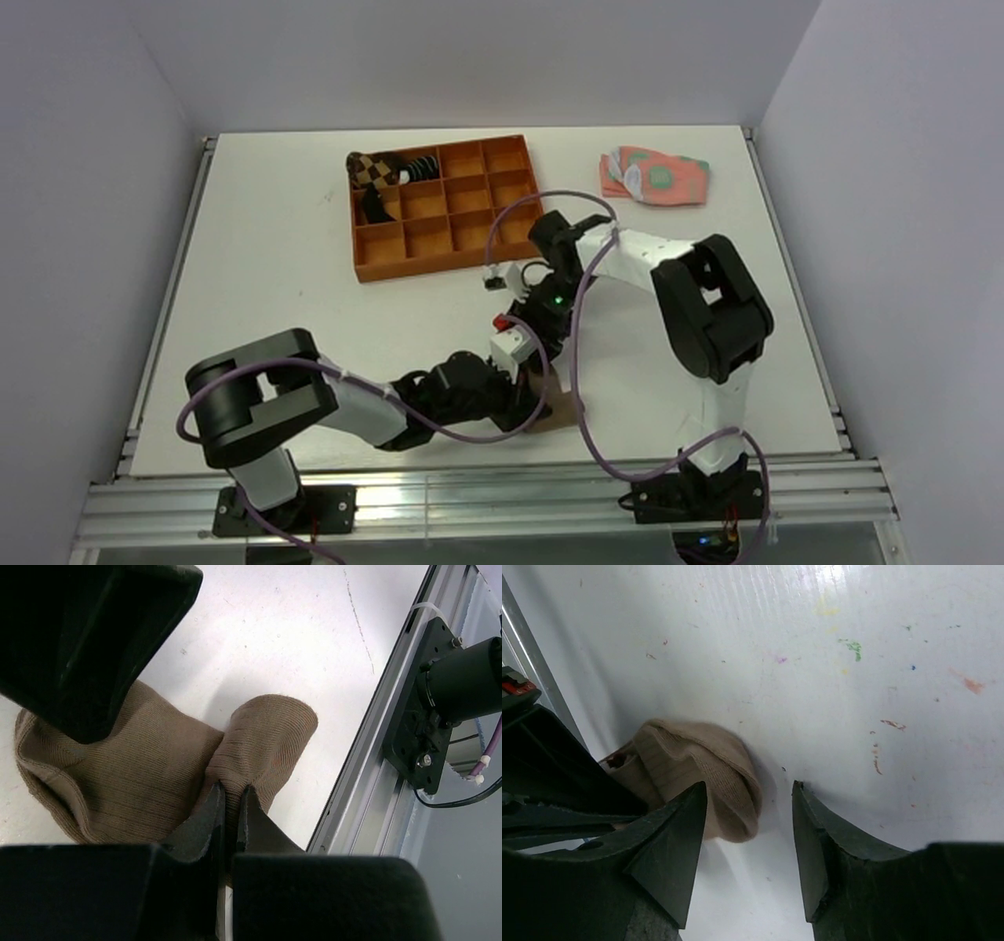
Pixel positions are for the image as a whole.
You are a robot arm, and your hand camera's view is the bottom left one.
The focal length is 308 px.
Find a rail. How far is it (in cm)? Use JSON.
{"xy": [369, 745], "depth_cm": 25.1}
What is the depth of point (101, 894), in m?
0.030
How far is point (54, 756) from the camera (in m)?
0.127
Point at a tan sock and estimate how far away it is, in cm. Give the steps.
Location: (157, 769)
Edges: (29, 790), (317, 718)
Apparent size = sqrt((317 - 29)^2 + (790 - 718)^2) = 297 px
Actual size: about 12.9 cm
Distance = focal length * actual size / apparent size = 308 * 12.9 / 297 = 13.4 cm
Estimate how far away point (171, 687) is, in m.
0.174
